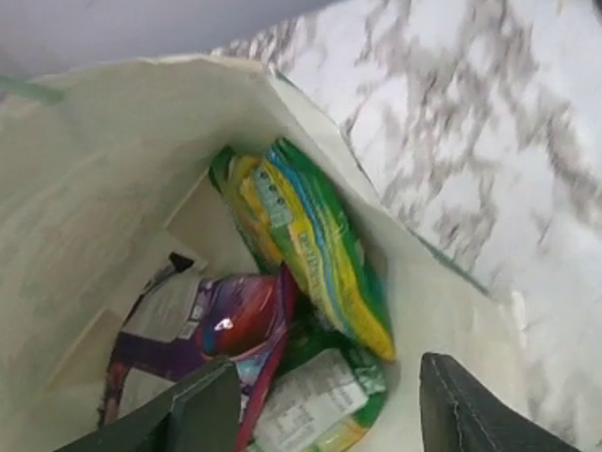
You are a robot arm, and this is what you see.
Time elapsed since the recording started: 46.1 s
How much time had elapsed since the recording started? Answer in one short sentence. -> 46.1 s had elapsed since the recording started.
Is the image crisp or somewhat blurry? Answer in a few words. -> Somewhat blurry
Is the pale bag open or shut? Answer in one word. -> Open
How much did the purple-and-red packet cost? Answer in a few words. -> Can't tell from the photo
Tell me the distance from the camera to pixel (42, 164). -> By my estimate, pixel (42, 164) is 24.4 cm from the camera.
